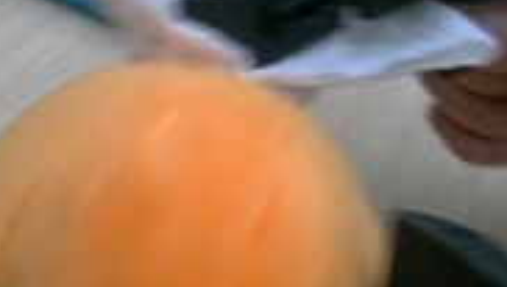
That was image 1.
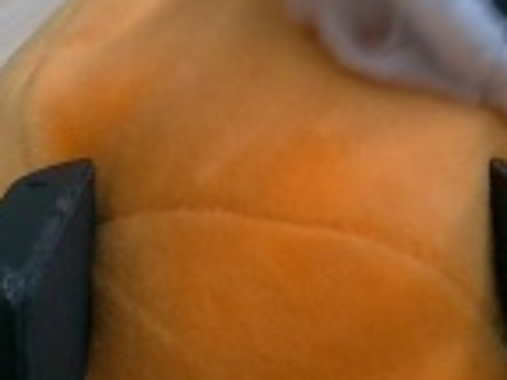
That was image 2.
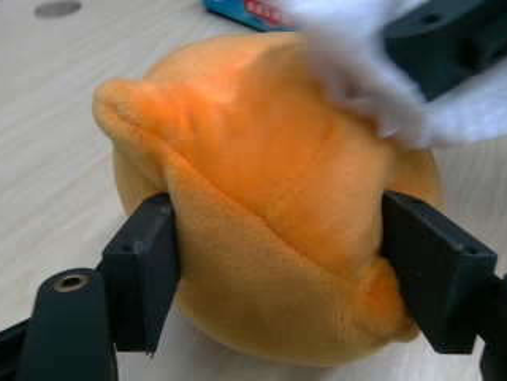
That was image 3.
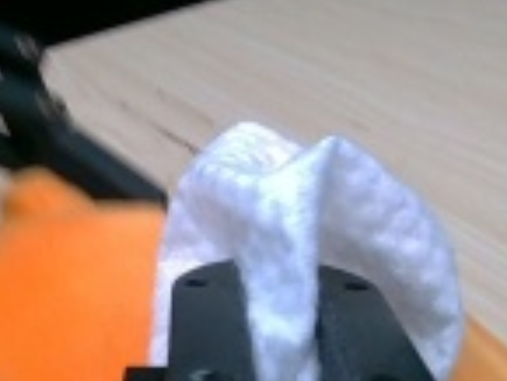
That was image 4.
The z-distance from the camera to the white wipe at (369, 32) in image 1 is 6.4 in.
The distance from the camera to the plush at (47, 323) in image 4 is 4.9 in.
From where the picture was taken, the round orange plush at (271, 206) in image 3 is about 3.1 in away.
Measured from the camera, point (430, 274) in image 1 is 3.6 in away.
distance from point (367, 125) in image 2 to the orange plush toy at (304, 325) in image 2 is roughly 1.1 in
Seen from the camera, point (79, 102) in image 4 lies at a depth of 17.7 in.
